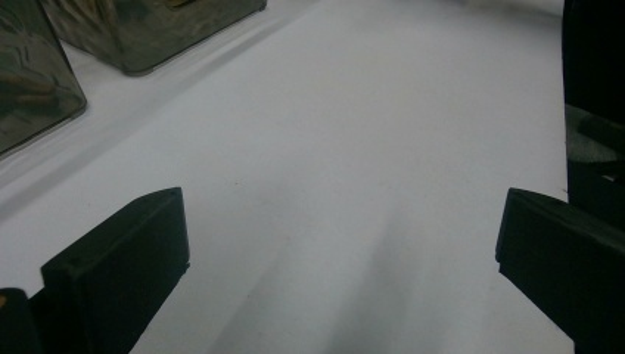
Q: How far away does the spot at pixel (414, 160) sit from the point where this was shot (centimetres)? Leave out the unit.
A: 19.4
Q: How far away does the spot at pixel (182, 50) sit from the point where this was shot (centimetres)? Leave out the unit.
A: 22.3
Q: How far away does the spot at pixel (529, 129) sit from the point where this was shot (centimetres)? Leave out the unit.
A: 23.2
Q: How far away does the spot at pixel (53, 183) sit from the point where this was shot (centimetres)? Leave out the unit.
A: 14.8
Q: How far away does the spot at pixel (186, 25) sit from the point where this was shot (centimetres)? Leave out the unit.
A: 21.5
